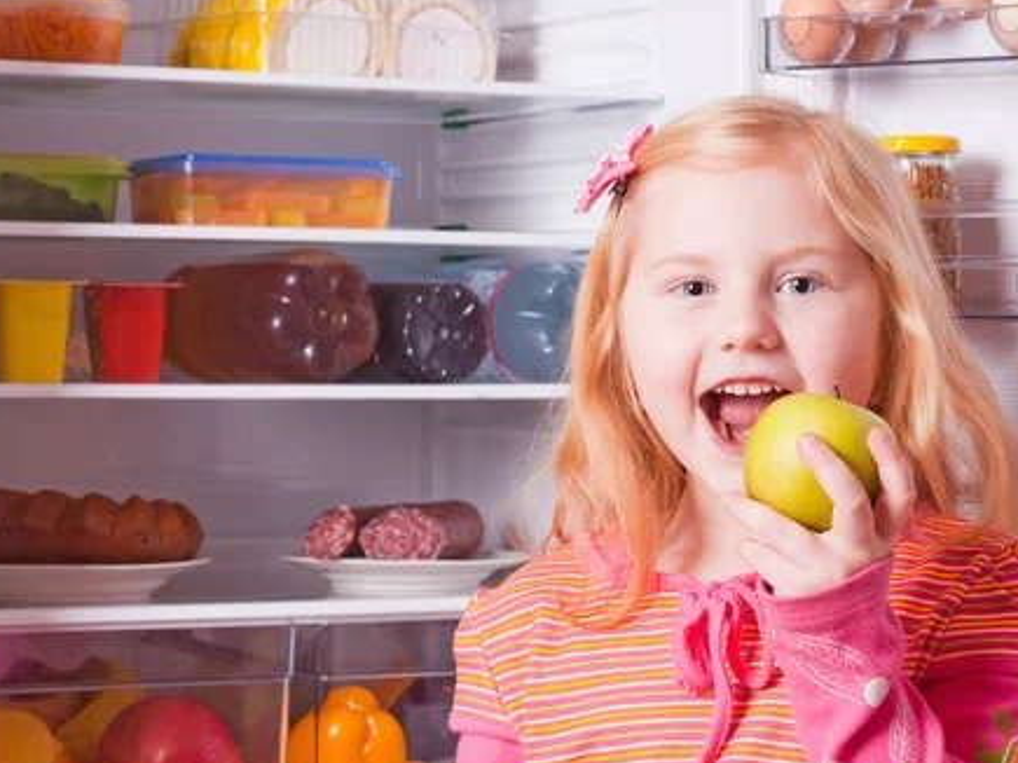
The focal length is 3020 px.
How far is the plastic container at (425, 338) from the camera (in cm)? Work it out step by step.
Opposite edges: (347, 378), (483, 303)
Actual size ≈ 11.5 cm
Apparent size = sqrt((483 - 347)^2 + (378 - 303)^2) = 155 px
Distance = focal length * actual size / apparent size = 3020 * 11.5 / 155 = 224.1 cm
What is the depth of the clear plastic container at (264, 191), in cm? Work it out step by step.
Opposite edges: (128, 186), (393, 193)
Actual size ≈ 19.1 cm
Apparent size = sqrt((393 - 128)^2 + (193 - 186)^2) = 265 px
Distance = focal length * actual size / apparent size = 3020 * 19.1 / 265 = 217.7 cm
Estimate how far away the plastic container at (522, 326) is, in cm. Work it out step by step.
Opposite edges: (443, 264), (584, 264)
Actual size ≈ 10.5 cm
Apparent size = 584 - 443 = 141 px
Distance = focal length * actual size / apparent size = 3020 * 10.5 / 141 = 224.9 cm
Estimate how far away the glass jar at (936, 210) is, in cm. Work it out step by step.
Opposite edges: (882, 137), (955, 300)
Actual size ≈ 11.8 cm
Apparent size = sqrt((955 - 882)^2 + (300 - 137)^2) = 179 px
Distance = focal length * actual size / apparent size = 3020 * 11.8 / 179 = 199.1 cm
